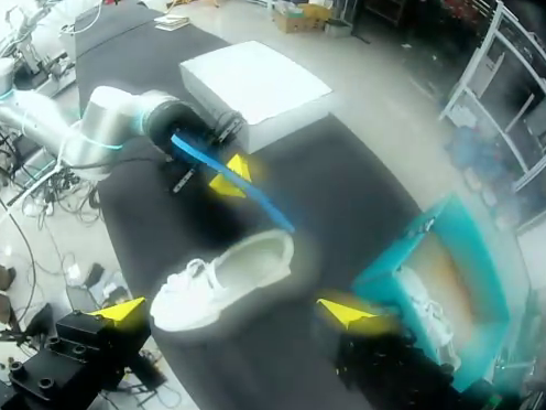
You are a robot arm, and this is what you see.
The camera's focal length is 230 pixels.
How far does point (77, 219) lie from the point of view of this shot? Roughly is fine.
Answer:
About 118 centimeters.
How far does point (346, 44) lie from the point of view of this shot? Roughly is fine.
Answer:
About 252 centimeters.
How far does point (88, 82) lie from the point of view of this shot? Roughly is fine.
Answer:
About 72 centimeters.
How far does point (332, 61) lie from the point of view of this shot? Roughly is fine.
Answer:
About 224 centimeters.
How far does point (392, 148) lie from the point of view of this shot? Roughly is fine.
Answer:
About 173 centimeters.
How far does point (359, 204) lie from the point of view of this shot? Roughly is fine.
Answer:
About 54 centimeters.
